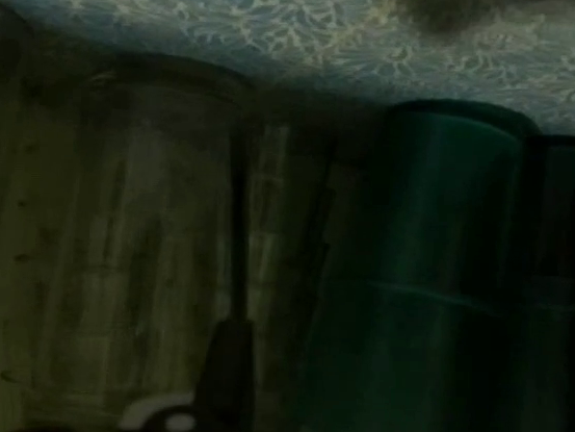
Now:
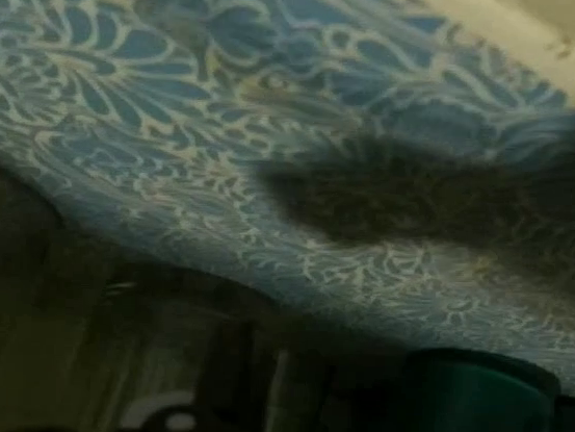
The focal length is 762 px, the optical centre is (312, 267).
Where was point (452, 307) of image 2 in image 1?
[392, 57]
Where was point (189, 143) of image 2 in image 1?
out of view
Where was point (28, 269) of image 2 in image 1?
[10, 72]
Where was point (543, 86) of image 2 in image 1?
out of view
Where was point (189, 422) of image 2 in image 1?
on the gripper
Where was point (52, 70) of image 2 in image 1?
out of view
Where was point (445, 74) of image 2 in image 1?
out of view
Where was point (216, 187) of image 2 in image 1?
out of view
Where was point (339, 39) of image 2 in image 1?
out of view
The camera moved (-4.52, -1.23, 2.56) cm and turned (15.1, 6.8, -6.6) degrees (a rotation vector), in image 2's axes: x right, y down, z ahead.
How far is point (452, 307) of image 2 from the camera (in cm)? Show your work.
Same point in image 1: (392, 57)
Lens distortion: small
Corrected for the turn = (392, 57) rotated by (-15.1, -6.8, 6.6) degrees = (311, 268)
Shift in x = 311 - 452 = -141 px
Pixels from centre = 311 - 312 = -1 px
Depth = (focal length · move right - pixels from centre · move ahead) / shift = (762 · (-4.52) - (-1) · 2.56) / (-141) = (-3444.24 - (-2.56)) / (-141) = -3441.68 / (-141) = 24.4 cm
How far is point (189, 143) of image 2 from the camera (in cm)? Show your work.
Same point in image 1: out of view, so can't triangulate
Estimated depth ≈ 16.8 cm
